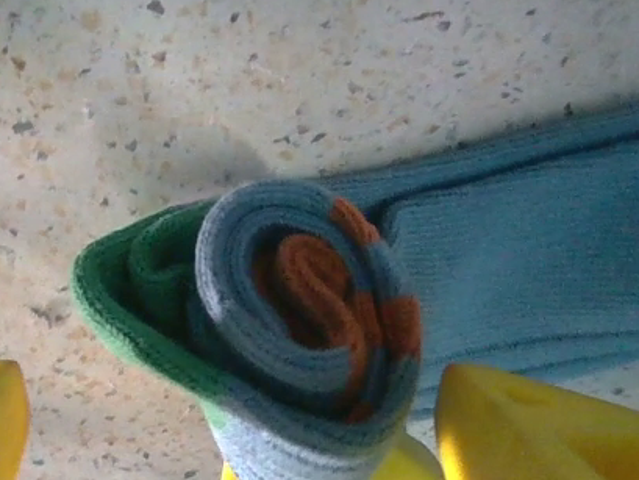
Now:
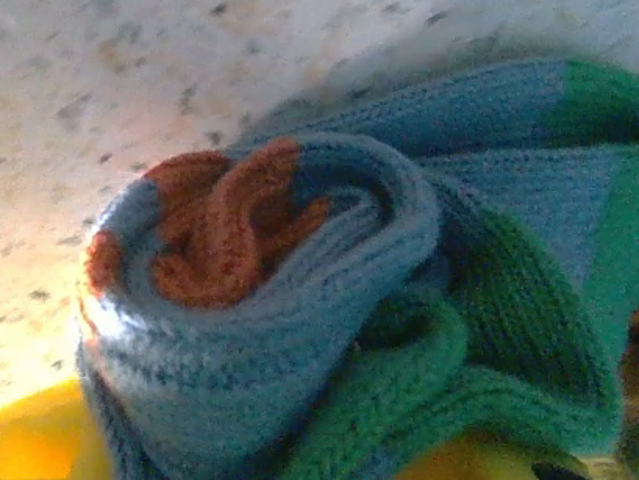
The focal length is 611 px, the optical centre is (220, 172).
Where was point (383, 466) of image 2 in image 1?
on the gripper
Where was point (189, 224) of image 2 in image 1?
moved
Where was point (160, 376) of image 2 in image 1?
moved
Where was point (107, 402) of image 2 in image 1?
on the gripper
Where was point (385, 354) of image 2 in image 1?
moved
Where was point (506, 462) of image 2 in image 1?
on the gripper
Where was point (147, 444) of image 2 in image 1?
on the gripper
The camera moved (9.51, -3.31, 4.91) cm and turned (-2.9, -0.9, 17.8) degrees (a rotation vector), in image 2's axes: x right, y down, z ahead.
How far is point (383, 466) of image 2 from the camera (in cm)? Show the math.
Same point in image 1: it moves with the camera, so can't triangulate
Depth by eye ≈ 6.2 cm
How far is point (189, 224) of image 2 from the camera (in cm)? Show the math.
Same point in image 1: it moved, so can't triangulate
Depth by eye ≈ 7.6 cm
